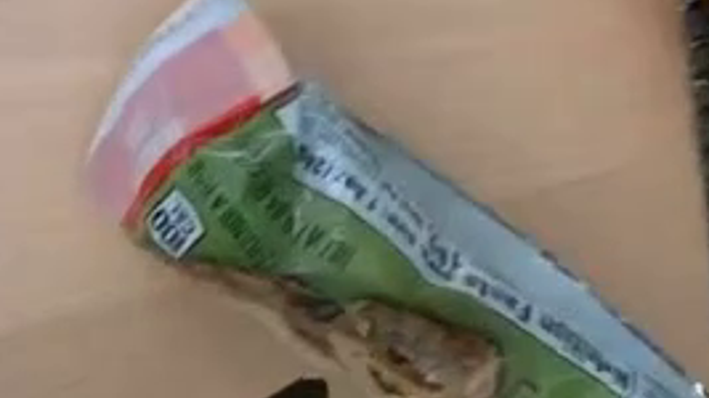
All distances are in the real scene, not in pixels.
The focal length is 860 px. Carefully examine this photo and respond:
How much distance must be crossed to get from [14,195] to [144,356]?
1.18 inches

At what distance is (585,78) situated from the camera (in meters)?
0.13

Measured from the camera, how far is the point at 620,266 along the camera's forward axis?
140 mm

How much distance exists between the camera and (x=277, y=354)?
13.4 centimetres

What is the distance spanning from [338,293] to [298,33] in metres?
0.04

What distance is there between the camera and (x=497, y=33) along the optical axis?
0.13 m

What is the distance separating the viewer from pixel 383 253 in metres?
0.11

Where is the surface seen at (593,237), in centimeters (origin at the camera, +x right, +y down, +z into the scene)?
(3.9, 0.6, 13.8)

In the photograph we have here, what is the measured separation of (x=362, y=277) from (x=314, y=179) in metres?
0.01

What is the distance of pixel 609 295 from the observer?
140 millimetres

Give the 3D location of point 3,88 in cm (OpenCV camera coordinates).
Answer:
(-4.8, -1.5, 12.3)

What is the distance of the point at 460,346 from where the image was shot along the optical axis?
0.374 ft

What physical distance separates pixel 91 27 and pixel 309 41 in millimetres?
30

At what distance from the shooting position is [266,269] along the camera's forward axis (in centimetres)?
11.4

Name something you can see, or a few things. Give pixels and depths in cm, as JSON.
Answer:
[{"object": "bar", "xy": [410, 346], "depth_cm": 11.3}]

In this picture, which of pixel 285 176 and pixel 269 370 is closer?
pixel 285 176
